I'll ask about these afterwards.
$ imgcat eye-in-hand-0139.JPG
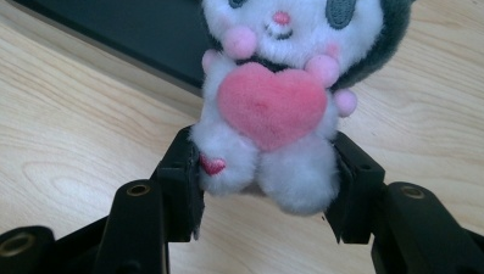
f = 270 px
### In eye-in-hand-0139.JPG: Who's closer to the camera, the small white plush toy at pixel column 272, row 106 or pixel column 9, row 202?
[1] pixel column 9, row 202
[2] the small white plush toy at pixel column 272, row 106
2

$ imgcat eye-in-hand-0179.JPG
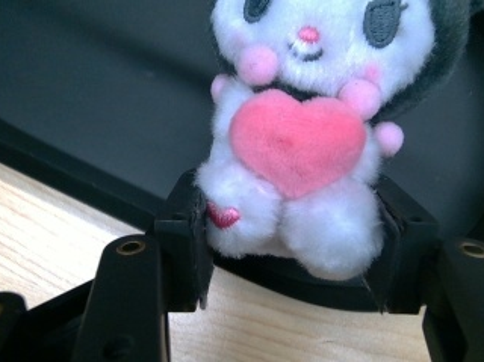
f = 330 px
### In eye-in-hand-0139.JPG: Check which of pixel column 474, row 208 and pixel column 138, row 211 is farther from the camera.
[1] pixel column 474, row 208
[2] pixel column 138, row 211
1

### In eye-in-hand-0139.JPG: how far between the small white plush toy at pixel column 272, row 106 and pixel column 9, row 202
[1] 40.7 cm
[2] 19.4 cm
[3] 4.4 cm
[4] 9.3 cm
2

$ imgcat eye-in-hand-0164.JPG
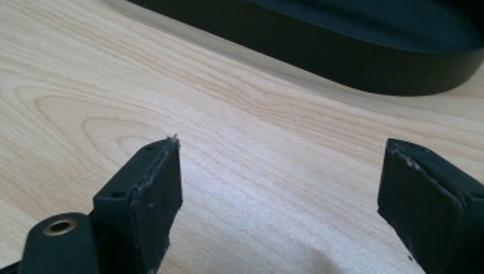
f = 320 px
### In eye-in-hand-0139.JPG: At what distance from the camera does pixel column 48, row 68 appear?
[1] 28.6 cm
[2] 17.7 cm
2

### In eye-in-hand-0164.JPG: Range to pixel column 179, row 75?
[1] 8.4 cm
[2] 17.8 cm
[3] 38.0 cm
2

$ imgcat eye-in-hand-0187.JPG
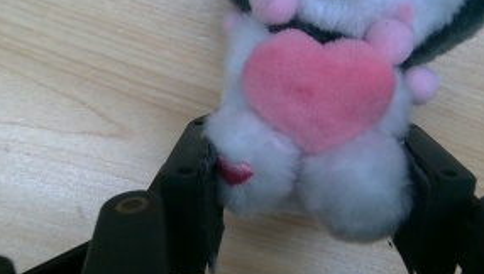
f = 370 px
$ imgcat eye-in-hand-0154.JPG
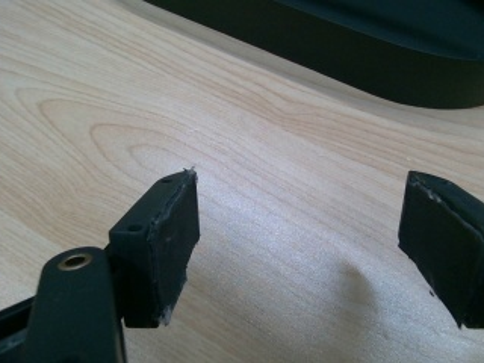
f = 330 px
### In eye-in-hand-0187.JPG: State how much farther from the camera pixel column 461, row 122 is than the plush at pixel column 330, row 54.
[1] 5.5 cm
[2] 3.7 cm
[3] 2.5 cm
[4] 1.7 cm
1

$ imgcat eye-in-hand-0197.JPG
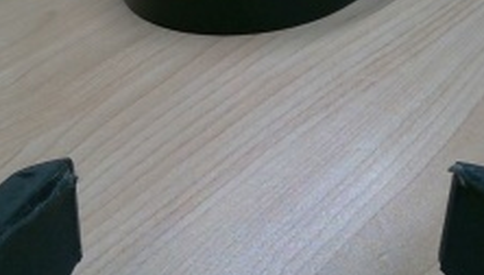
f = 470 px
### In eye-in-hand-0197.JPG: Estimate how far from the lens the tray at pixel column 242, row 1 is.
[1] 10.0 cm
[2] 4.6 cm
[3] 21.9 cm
3

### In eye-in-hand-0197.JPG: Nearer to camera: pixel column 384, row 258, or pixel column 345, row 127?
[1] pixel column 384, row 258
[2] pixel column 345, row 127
1

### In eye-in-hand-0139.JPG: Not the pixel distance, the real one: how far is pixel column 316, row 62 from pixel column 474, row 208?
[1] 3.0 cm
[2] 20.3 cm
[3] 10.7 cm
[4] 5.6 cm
2

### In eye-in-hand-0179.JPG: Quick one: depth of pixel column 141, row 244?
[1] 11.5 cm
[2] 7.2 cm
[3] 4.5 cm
2

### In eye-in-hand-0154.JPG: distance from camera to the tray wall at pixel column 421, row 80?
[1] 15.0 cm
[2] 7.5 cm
1

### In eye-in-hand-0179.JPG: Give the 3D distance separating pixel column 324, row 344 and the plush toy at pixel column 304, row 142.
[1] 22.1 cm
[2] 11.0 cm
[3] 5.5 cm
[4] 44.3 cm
2

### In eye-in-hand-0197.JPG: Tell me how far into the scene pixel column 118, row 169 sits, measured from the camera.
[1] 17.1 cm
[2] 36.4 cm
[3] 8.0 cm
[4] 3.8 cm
1

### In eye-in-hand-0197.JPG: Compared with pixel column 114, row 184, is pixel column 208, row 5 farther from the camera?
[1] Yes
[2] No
1

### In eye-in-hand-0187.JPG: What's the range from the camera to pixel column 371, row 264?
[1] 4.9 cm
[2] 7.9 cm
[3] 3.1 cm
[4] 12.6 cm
4

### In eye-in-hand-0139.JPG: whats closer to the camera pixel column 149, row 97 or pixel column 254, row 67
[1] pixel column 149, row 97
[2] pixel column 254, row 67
2

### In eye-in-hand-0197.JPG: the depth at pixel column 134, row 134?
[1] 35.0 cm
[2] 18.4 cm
2

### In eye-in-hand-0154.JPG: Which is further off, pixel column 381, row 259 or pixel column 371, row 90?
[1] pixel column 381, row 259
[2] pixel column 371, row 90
2

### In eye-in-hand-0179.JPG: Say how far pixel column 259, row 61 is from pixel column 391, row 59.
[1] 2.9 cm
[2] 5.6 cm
1

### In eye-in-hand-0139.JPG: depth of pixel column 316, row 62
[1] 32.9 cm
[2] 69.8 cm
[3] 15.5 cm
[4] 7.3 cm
4

